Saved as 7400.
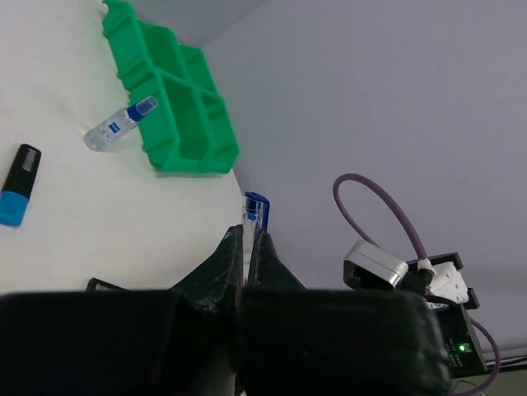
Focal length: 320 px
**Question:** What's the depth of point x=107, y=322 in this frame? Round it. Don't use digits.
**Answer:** three centimetres

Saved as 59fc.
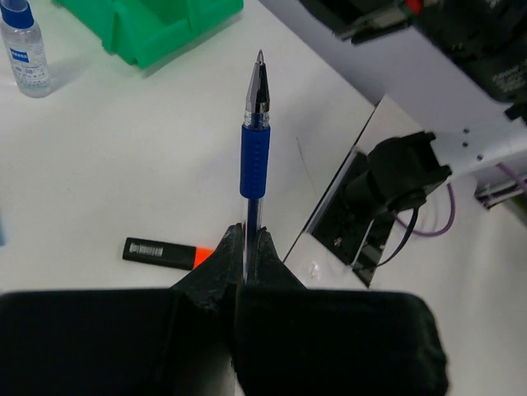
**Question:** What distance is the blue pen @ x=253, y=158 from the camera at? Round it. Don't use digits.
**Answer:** twelve centimetres

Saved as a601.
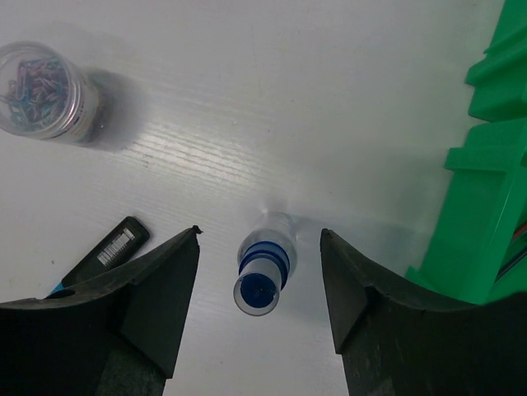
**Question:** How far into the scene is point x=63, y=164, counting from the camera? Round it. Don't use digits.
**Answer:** twenty-five centimetres

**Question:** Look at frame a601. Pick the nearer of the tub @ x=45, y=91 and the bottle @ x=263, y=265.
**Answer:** the bottle

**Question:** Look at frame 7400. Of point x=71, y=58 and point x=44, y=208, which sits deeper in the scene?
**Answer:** point x=71, y=58

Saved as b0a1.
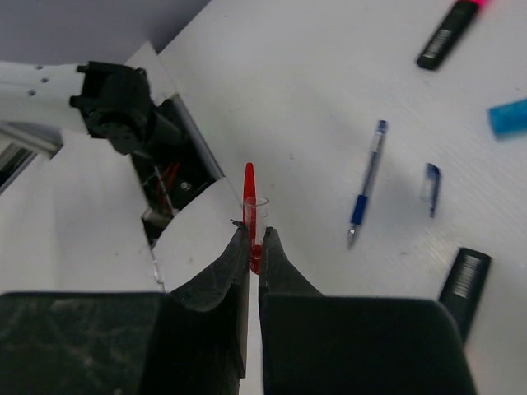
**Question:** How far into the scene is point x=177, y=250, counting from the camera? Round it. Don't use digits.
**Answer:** forty-one centimetres

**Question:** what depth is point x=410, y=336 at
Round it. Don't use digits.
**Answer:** three centimetres

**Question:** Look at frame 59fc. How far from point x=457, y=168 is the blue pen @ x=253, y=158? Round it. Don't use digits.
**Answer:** thirty-four centimetres

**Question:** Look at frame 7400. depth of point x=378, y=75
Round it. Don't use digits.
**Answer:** seventy-six centimetres

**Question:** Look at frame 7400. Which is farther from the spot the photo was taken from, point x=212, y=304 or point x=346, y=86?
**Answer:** point x=346, y=86

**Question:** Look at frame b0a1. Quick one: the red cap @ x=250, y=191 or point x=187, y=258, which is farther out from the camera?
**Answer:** point x=187, y=258

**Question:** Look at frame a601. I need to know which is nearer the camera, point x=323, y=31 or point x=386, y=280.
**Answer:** point x=386, y=280

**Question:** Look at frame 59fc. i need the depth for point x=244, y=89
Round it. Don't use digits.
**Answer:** fifty centimetres

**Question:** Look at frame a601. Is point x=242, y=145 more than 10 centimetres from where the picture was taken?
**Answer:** yes

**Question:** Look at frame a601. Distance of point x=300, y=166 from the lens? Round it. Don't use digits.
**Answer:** twenty-four centimetres

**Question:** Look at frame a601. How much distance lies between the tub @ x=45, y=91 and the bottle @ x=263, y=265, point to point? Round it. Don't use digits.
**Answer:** eighteen centimetres

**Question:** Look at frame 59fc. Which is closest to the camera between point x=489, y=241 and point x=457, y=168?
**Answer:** point x=457, y=168

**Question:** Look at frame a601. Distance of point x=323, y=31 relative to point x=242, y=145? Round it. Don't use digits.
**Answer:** ten centimetres

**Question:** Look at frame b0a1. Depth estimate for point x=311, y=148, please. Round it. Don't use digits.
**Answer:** thirty-seven centimetres

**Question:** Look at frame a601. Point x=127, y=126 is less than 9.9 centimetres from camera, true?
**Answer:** no

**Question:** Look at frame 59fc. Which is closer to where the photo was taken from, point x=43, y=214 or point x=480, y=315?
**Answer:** point x=43, y=214

